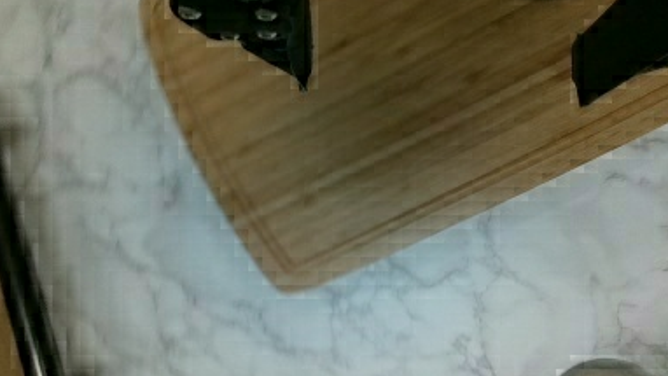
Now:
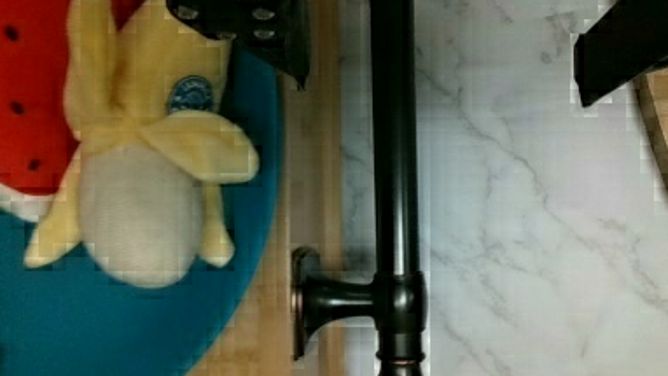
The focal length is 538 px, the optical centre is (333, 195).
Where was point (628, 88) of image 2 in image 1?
[223, 204]
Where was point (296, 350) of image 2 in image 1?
out of view
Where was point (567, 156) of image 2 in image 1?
[199, 262]
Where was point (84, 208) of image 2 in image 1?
out of view
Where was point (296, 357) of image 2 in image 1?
out of view
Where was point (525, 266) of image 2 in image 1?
[194, 350]
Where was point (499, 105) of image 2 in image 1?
[146, 239]
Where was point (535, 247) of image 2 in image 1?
[197, 334]
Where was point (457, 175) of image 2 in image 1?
[132, 297]
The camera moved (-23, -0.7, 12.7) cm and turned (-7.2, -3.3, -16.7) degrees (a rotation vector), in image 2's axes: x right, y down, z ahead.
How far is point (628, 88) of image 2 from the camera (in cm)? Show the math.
Match in image 1: (223, 204)
Lens distortion: small
Corrected for the turn = (223, 204) rotated by (7.2, 3.3, 16.7) degrees = (266, 110)
Parallax in x = 266 - 628 = -362 px
Pixels from centre = 266 - 333 = -67 px
Depth = (focal length * move right - pixels from centre * move ahead) / parallax = (538 * (-23) - (-67) * 12.7) / (-362) = (-12374 - (-850.9)) / (-362) = -11523.1 / (-362) = 31.8 cm
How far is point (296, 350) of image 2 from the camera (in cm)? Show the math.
Match in image 1: out of view, so can't triangulate
Depth ~ 23.7 cm
